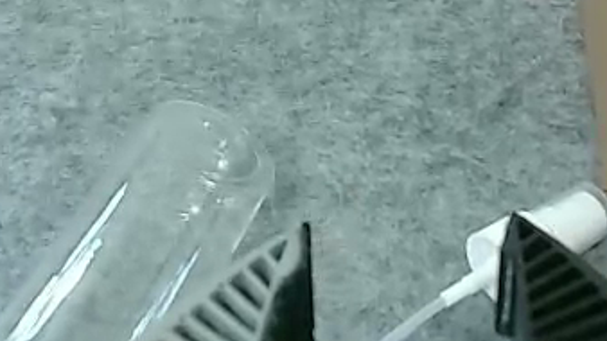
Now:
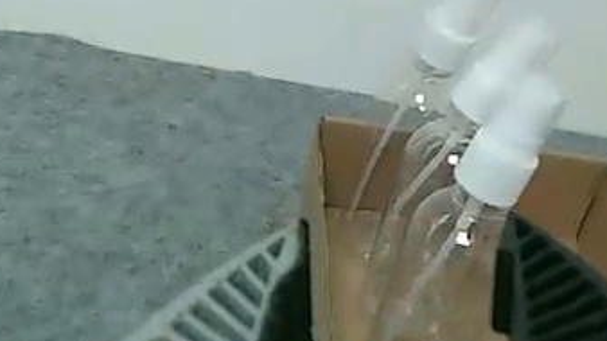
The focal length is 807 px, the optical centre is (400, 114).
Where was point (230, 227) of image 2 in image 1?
out of view
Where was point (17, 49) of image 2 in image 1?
out of view
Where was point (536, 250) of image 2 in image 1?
on the gripper
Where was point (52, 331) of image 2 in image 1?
[325, 72]
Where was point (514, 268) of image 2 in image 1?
on the gripper
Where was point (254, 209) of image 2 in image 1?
out of view
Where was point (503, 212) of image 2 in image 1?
out of view
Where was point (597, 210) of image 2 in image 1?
out of view
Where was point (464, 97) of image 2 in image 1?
out of view
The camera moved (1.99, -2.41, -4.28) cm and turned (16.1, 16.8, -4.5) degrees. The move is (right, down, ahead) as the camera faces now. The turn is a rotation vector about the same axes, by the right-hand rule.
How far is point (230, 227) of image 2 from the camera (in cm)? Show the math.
In image 1: out of view, so can't triangulate
Depth ≈ 39.2 cm
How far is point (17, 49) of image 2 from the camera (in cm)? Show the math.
In image 1: out of view, so can't triangulate
Depth ≈ 47.5 cm
